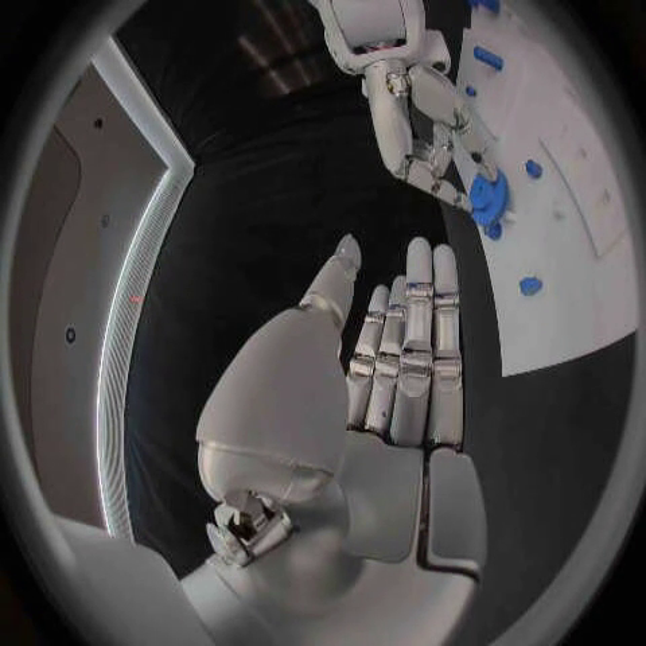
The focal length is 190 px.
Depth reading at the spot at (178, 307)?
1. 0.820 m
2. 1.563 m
1.
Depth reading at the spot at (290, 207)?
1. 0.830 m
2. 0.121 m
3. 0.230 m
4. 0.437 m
1.
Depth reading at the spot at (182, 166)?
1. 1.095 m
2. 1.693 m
1.
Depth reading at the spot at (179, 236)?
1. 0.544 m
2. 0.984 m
2.
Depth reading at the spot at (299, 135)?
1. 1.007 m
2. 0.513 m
1.
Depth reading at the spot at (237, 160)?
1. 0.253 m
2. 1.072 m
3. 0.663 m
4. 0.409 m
2.
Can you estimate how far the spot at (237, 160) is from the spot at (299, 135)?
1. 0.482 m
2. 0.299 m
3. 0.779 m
1.
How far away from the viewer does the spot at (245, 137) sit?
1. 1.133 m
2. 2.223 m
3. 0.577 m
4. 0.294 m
1.
